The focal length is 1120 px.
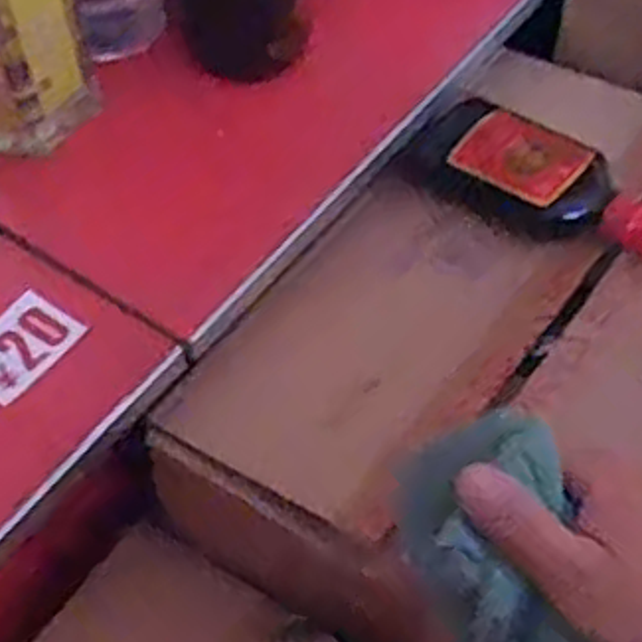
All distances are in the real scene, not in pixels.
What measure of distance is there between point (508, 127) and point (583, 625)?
0.382 m

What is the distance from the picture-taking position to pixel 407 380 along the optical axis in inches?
25.45

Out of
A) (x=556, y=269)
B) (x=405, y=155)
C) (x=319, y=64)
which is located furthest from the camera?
(x=319, y=64)

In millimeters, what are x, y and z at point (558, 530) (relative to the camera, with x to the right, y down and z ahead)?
(85, 75, 392)

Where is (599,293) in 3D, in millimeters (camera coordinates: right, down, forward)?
(155, -15, 621)

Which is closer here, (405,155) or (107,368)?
(107,368)

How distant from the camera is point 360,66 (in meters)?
0.796

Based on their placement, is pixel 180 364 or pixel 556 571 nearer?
pixel 556 571

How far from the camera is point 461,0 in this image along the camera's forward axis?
76.5 centimetres

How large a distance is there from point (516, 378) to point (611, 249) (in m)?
0.089

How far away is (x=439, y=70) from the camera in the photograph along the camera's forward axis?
789mm

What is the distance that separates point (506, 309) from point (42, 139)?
269mm

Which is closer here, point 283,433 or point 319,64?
point 283,433

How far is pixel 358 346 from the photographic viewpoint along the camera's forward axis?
0.669 m

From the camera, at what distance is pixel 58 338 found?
561 millimetres

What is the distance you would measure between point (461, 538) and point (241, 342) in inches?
11.93

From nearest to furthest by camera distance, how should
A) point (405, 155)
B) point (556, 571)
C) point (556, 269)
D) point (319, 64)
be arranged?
point (556, 571), point (556, 269), point (405, 155), point (319, 64)

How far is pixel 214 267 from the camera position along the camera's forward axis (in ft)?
2.704

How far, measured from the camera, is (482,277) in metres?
0.653

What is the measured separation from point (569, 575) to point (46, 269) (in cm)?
32.4

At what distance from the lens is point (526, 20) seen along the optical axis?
0.752 metres

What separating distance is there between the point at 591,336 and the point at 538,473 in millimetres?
220

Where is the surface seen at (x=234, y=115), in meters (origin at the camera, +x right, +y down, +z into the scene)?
(-0.059, -0.139, 0.794)
